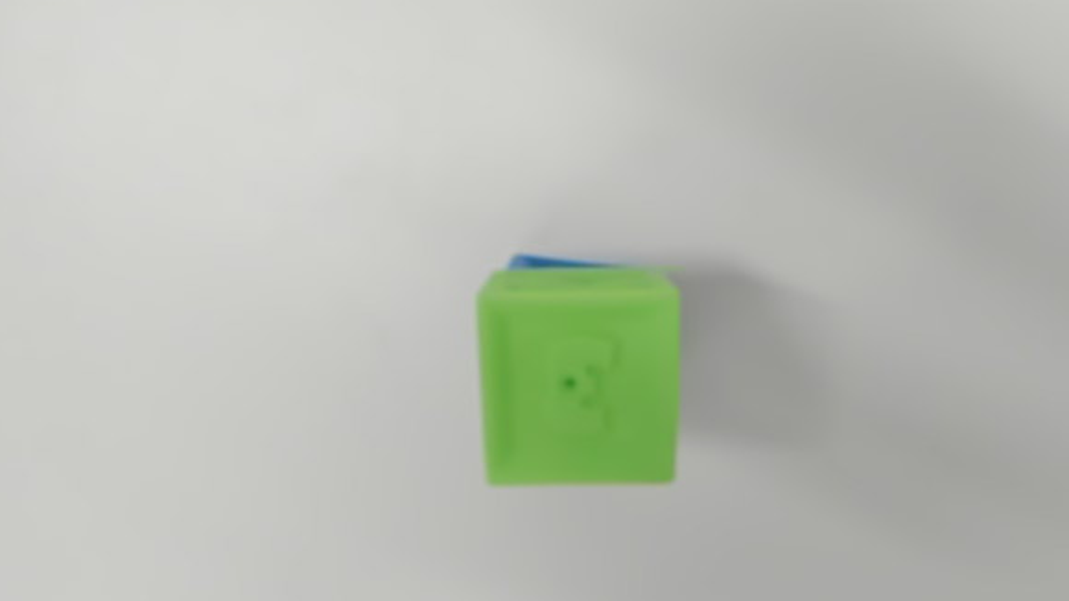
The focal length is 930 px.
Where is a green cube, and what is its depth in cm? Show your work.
Pixel: (577, 340)
Opposite edges: (481, 376), (677, 376)
Apparent size = 677 − 481 = 196 px
Physical size ≈ 5.4 cm
Depth = focal length × physical size / apparent size = 930 × 5.4 / 196 = 25.6 cm
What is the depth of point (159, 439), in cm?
37.3
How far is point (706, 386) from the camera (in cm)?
36.4
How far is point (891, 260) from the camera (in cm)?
35.0
